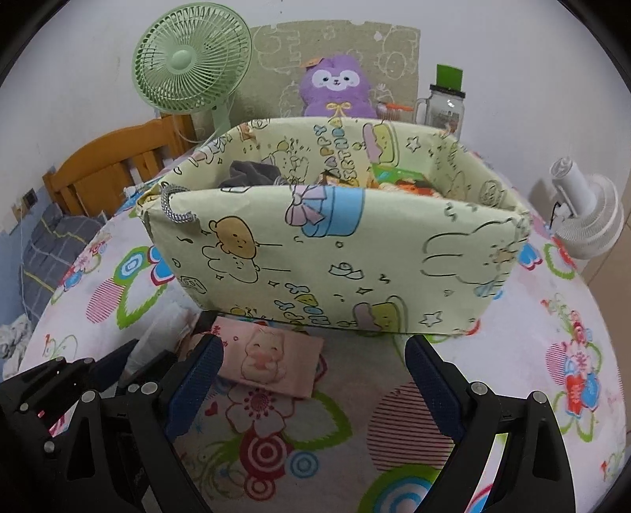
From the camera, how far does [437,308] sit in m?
0.120

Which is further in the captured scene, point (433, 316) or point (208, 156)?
point (208, 156)

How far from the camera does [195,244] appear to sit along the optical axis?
0.350 feet

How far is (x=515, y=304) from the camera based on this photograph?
0.506ft

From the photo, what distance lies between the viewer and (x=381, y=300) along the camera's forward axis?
0.394 feet

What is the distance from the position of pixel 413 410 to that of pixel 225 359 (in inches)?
4.56

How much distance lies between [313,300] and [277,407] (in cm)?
6.6

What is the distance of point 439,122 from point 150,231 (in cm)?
47.5

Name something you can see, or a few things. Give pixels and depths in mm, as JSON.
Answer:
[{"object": "flat pink wipes pack", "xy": [262, 361], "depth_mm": 132}]

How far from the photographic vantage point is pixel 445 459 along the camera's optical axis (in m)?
0.090

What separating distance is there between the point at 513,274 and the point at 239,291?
0.239 metres

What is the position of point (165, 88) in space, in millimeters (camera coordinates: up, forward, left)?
(294, 254, 240)

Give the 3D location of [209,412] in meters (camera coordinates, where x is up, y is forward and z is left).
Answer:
(-0.085, 0.118, 0.063)

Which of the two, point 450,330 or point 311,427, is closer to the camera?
point 311,427

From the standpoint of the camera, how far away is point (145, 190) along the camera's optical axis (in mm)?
355

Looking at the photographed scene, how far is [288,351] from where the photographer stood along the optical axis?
0.138m

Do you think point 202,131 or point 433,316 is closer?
point 433,316

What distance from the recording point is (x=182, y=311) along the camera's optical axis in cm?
14.8
